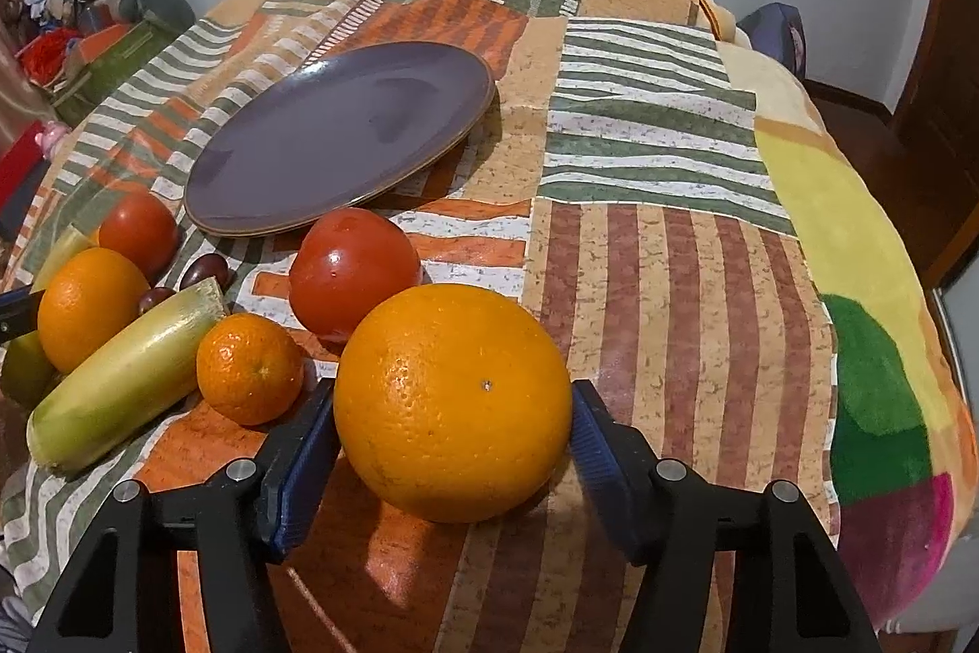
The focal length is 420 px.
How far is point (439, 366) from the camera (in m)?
0.090
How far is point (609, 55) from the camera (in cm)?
24.1
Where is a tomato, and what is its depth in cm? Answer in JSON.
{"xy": [353, 270], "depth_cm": 12.2}
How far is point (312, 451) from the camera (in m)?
0.084
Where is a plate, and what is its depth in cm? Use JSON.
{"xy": [337, 135], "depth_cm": 22.7}
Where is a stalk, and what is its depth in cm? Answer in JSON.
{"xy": [121, 379], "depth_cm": 11.5}
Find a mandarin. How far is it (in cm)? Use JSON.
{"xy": [248, 368], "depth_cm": 11.5}
